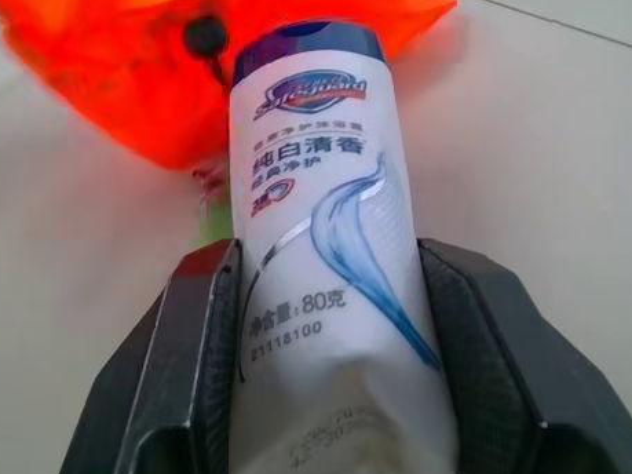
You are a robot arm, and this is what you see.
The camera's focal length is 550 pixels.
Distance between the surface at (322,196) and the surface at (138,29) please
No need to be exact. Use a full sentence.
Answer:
The distance separating the surface at (322,196) and the surface at (138,29) is roughly 5 inches.
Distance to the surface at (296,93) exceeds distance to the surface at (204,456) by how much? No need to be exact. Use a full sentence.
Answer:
The surface at (296,93) is more remote from the camera than the surface at (204,456) by 2 inches.
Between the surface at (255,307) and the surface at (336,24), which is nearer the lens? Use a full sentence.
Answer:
Of the surface at (336,24) and the surface at (255,307), the lower depth value goes to the surface at (255,307).
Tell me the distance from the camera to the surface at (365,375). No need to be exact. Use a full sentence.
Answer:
Judging by eye, the surface at (365,375) is 3 inches from the camera.
